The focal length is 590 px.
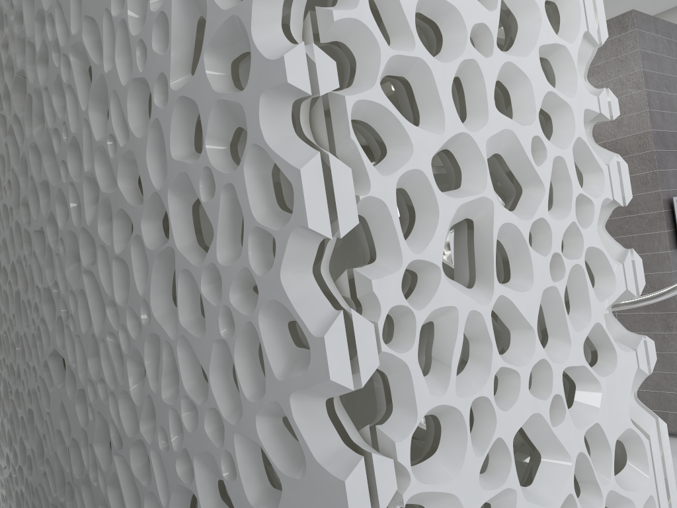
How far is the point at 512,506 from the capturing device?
133 centimetres

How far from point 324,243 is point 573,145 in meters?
0.90

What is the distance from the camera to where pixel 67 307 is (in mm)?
2366

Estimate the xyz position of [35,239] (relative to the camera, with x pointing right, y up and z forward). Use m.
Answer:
(-1.40, 0.07, 2.71)

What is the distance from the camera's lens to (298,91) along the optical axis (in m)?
1.08

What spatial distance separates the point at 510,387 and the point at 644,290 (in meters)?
3.06

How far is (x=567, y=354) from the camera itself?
1.52 metres

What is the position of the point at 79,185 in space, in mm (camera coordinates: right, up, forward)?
(-920, 242, 2078)

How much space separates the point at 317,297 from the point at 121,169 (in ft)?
3.12

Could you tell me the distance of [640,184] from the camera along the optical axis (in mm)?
3905

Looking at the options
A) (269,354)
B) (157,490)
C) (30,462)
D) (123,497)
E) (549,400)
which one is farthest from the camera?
(30,462)

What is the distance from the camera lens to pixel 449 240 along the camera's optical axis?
5.28 meters

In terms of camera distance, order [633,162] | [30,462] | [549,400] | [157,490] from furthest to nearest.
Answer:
[633,162]
[30,462]
[157,490]
[549,400]

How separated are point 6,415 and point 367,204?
3.69 meters

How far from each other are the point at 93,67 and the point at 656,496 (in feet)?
7.03

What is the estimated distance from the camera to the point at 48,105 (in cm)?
233

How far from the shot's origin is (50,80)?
2220 millimetres

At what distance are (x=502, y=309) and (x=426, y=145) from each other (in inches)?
17.7

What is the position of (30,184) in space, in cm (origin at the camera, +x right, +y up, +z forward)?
(-140, 32, 266)

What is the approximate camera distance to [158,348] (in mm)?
1749

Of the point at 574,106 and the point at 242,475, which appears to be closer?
the point at 242,475

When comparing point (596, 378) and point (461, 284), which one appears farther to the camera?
point (596, 378)

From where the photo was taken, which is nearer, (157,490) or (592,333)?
(592,333)
